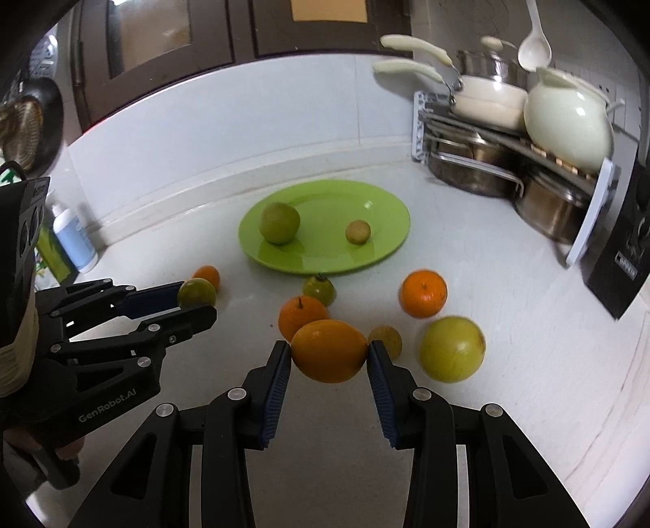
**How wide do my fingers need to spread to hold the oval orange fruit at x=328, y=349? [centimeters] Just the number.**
3.4

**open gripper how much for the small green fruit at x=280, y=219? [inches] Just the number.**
1.8

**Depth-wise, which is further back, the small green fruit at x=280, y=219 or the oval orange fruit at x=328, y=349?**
small green fruit

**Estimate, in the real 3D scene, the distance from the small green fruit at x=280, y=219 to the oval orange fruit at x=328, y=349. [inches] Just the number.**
7.8

